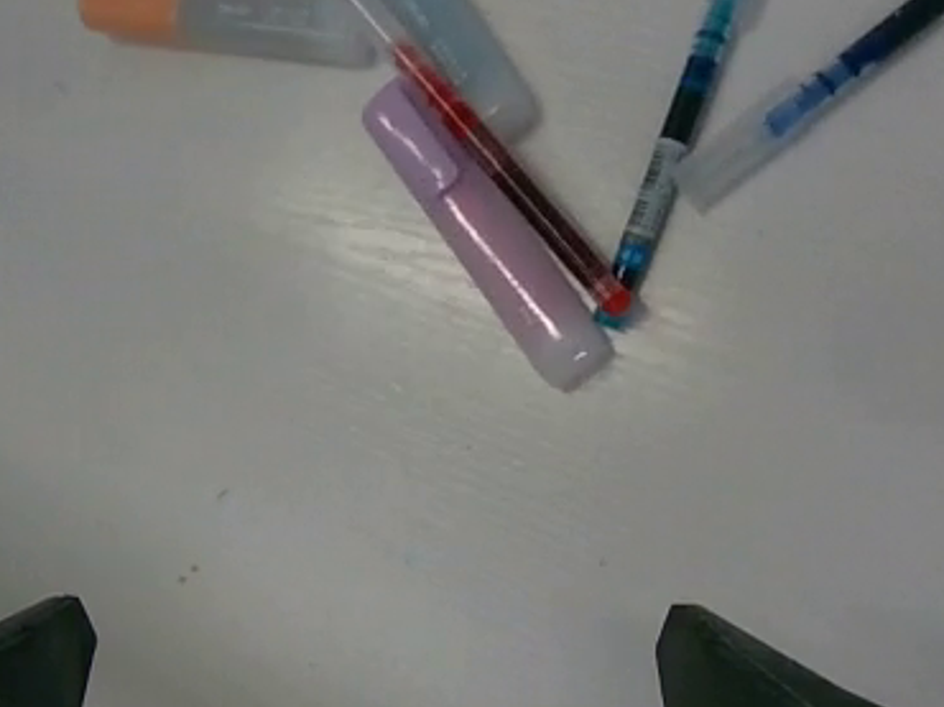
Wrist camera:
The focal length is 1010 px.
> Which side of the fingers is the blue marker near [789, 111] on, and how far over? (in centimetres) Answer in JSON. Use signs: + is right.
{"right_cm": 11.8}
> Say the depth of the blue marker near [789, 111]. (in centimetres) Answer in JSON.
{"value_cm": 29.6}
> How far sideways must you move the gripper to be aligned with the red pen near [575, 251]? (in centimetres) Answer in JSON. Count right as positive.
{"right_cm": 5.8}
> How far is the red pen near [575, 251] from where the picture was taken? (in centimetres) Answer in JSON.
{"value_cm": 31.8}
